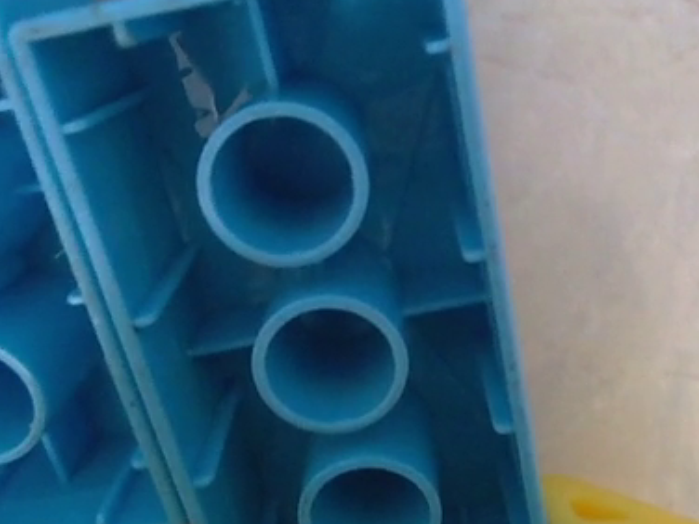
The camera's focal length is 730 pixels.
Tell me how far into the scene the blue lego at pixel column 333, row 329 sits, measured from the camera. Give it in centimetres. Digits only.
7.7
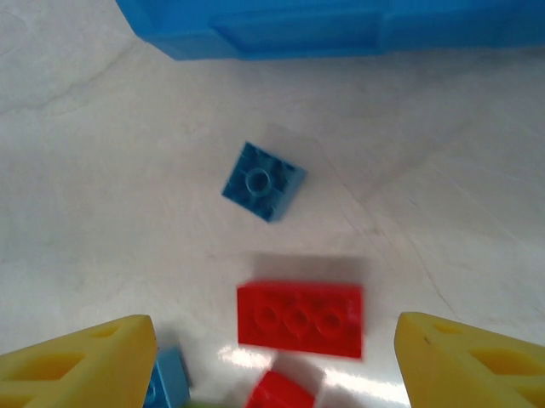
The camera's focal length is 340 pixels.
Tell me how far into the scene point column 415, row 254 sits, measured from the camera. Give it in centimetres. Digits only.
16.8
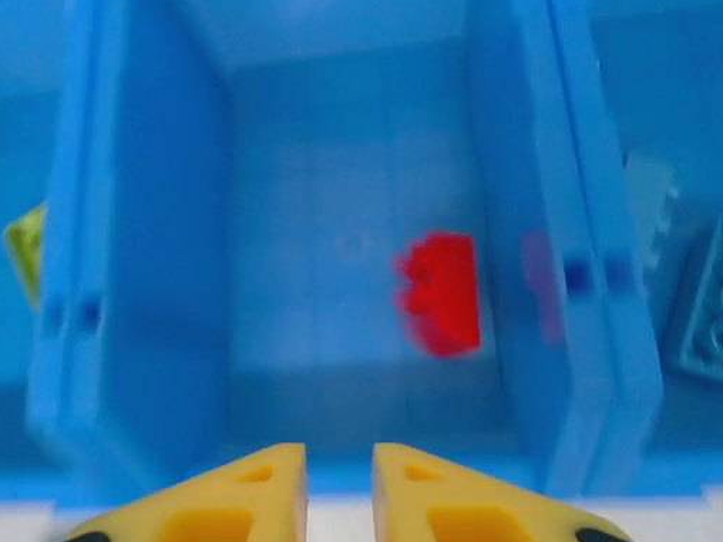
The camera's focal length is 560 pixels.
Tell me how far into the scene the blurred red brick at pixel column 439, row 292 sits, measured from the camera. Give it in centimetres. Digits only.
25.7
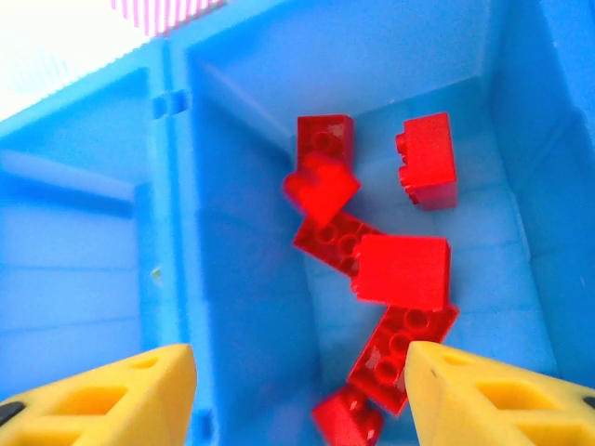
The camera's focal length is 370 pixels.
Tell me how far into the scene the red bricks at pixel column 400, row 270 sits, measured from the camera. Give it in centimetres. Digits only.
16.4
